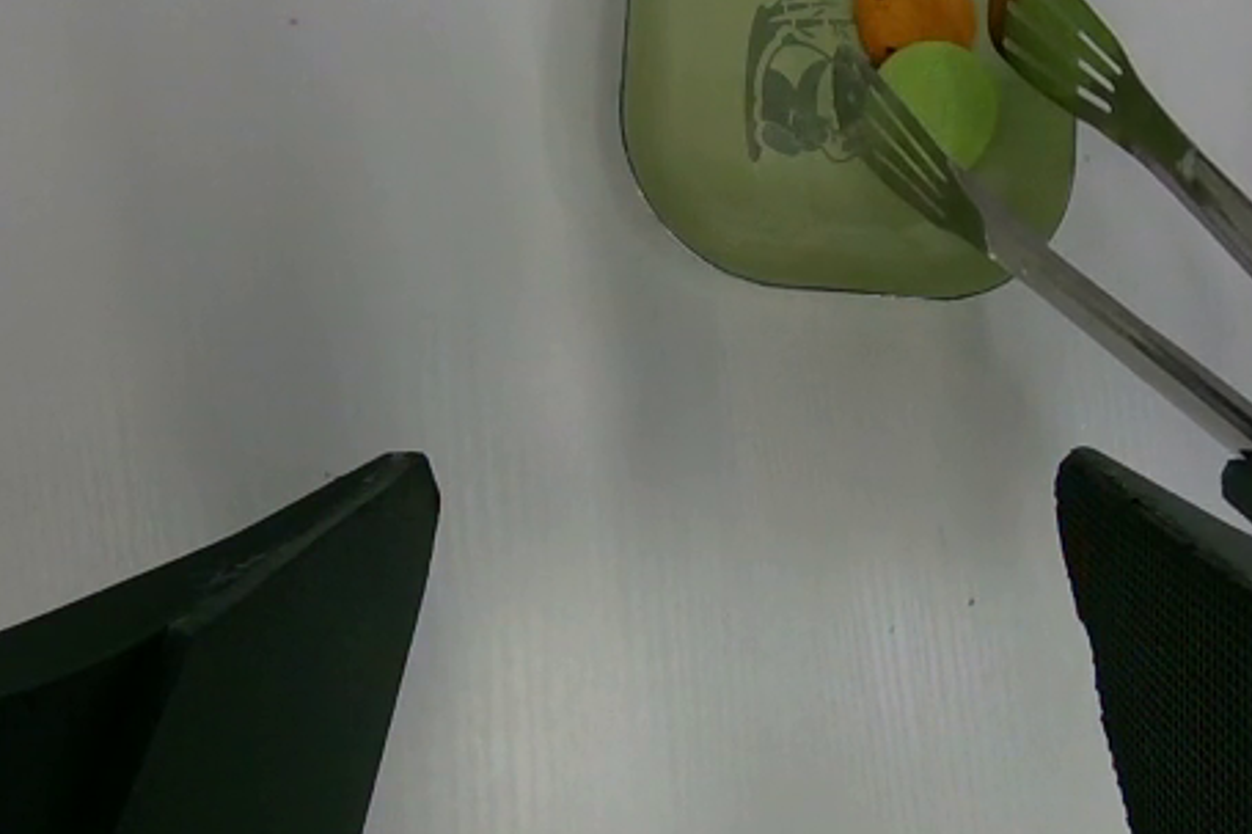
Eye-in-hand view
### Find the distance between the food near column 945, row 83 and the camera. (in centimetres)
33.7

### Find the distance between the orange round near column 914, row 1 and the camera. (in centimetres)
34.4

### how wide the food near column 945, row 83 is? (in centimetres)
2.7

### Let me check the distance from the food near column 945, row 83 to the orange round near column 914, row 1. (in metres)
0.030

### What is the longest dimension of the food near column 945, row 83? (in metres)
0.038

